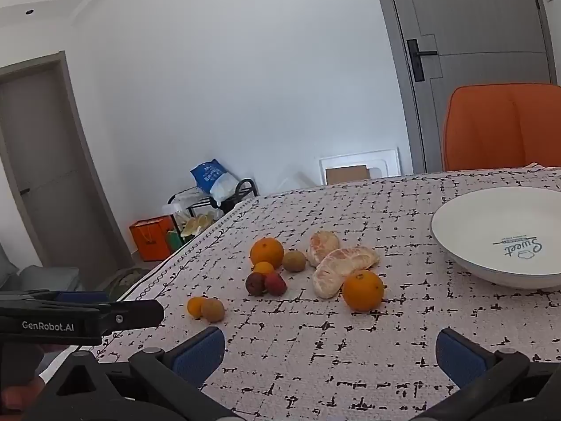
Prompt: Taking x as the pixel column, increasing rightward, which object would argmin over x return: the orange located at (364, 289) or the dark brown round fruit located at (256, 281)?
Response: the dark brown round fruit

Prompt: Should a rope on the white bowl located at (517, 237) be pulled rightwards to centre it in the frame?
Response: no

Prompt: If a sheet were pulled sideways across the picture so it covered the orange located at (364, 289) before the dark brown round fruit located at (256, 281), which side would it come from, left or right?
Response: right

